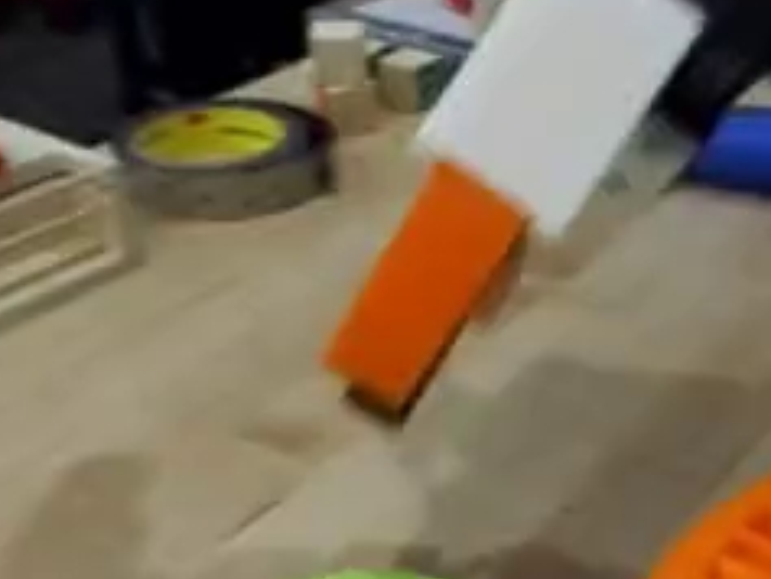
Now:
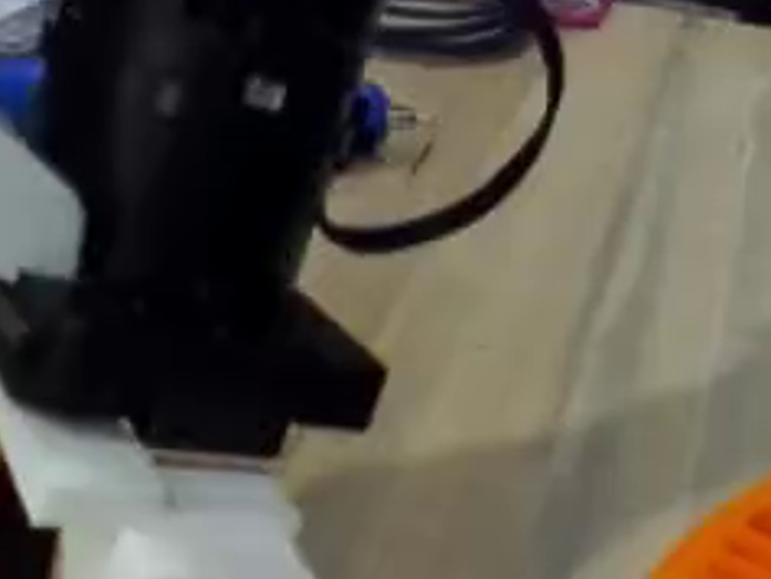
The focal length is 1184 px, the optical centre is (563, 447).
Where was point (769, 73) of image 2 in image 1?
out of view
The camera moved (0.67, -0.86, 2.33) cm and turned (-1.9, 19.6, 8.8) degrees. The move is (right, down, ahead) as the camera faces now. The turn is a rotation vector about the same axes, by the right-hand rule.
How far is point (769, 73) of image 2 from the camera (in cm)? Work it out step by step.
Same point in image 1: out of view, so can't triangulate
Estimated depth ≈ 82.1 cm
